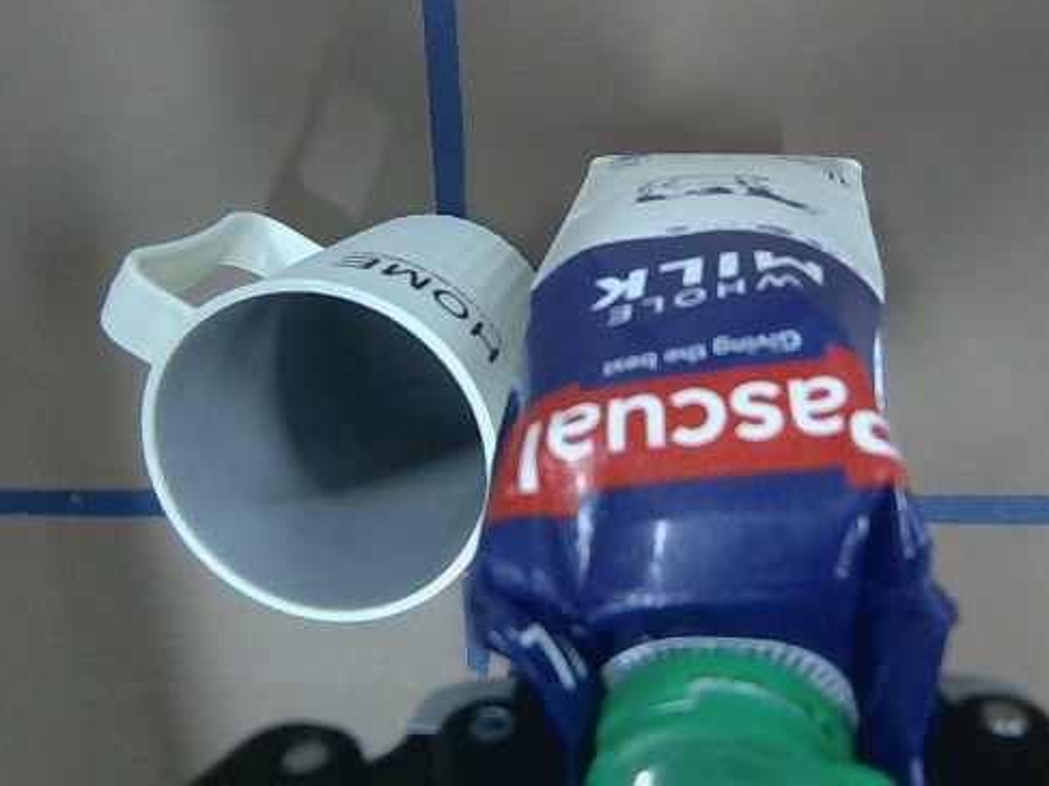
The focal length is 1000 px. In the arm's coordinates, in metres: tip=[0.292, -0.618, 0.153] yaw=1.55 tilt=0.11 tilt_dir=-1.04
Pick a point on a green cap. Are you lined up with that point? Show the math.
Green cap: at (696, 716)
Where the gripper would land: (703, 369)
Gap right in the image ≈ 0.002 m
Gap up in the image ≈ 0.013 m, after correcting for the viewing angle (in raw pixels, the point is below the landing spot)
Image right, in the arm's axes = (cos(yaw), sin(yaw)) = (cos(1.55), sin(1.55)) = (0.021, 1.000)
Image up, in the arm's axes = (-sin(yaw), cos(yaw)) = (-1.000, 0.021)
Move = gap right × image right + gap up × image up = 0.002 × (0.021, 1.000) + 0.013 × (-1.000, 0.021) = (-0.013, 0.002) m
Goal = tip + move = (0.292, -0.618) + (-0.013, 0.002) = (0.279, -0.616) m
Length of the move = √((-0.013)² + 0.002²) = 0.013 m
Lined up (within 0.02 m)? 0.013 < 0.02, so yes
